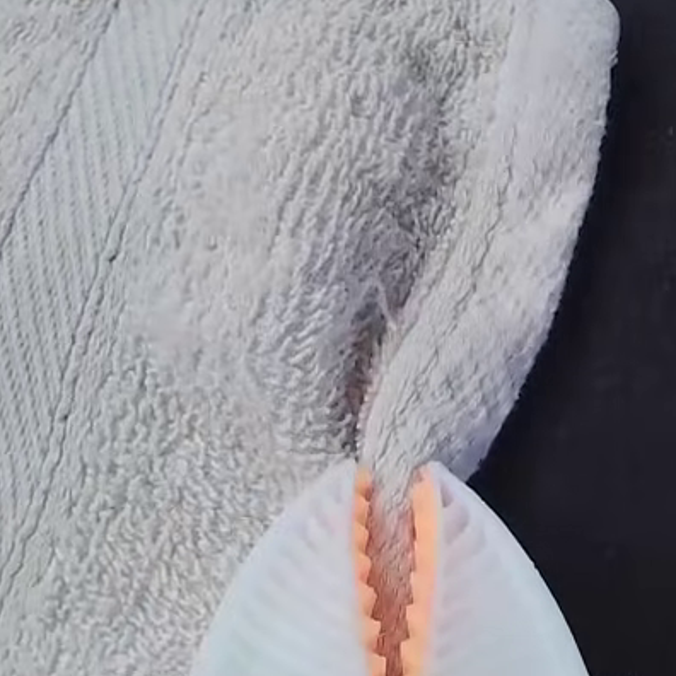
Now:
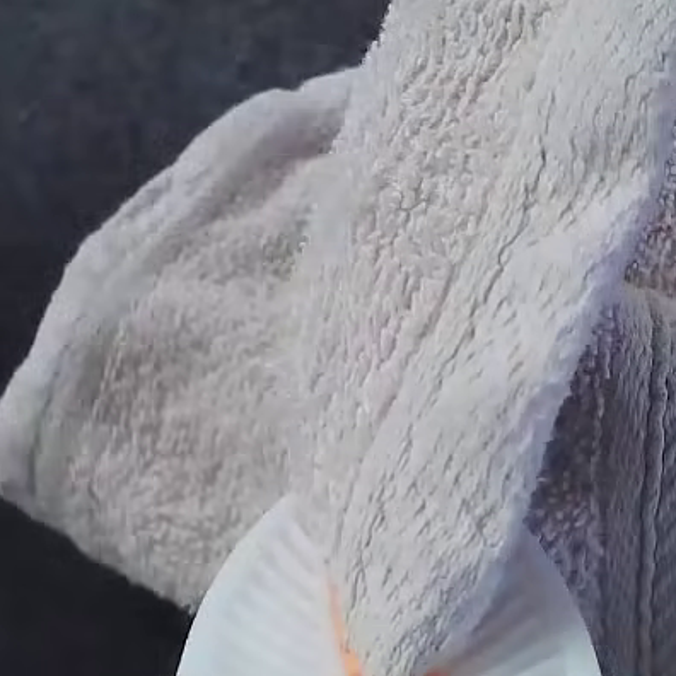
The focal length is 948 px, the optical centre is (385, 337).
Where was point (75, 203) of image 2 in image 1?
out of view
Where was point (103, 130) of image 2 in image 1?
out of view
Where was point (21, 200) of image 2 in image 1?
out of view
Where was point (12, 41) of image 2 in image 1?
out of view
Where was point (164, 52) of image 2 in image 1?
out of view
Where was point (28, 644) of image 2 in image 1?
out of view
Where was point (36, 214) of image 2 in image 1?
out of view
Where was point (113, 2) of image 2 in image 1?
out of view
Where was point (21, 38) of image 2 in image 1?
out of view
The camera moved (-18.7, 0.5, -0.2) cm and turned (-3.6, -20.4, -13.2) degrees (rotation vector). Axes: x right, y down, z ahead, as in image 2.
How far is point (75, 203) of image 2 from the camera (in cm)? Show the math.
Match in image 1: out of view, so can't triangulate
Depth by eye ≈ 23.8 cm
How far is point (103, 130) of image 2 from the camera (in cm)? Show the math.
Match in image 1: out of view, so can't triangulate
Depth by eye ≈ 24.3 cm
